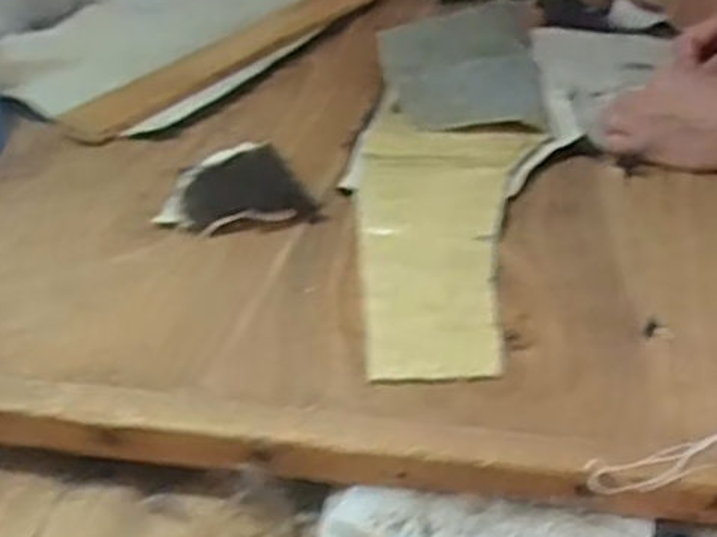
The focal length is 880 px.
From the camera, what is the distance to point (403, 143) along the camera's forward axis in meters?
0.72

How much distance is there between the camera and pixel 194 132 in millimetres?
749

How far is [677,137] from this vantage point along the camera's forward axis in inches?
26.31

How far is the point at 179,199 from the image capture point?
610 mm

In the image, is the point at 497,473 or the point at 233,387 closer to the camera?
the point at 497,473

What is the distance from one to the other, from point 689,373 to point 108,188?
434 mm

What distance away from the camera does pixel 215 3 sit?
99.3cm

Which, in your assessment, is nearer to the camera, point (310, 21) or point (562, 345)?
point (562, 345)

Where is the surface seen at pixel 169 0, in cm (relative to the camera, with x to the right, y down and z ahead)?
(-19.9, -28.2, 98.7)

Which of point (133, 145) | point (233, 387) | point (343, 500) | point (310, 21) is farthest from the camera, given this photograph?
point (310, 21)

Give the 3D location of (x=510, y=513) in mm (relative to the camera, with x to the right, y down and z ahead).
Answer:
(71, 114, 400)

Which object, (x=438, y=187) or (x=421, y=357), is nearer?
(x=421, y=357)

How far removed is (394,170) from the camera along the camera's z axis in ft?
2.20

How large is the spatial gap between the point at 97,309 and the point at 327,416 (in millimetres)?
168

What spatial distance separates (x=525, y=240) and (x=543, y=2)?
0.57m

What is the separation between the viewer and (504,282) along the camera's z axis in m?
0.54

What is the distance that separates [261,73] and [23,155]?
25.2 cm

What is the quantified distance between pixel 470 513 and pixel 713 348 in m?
0.18

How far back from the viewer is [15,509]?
0.45 metres

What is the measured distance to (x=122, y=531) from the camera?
439 millimetres

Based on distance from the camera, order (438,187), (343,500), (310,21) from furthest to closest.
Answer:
(310,21) > (438,187) > (343,500)

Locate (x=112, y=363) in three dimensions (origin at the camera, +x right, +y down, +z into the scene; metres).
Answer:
(-0.131, 0.052, 0.484)

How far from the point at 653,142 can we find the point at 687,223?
0.11 meters
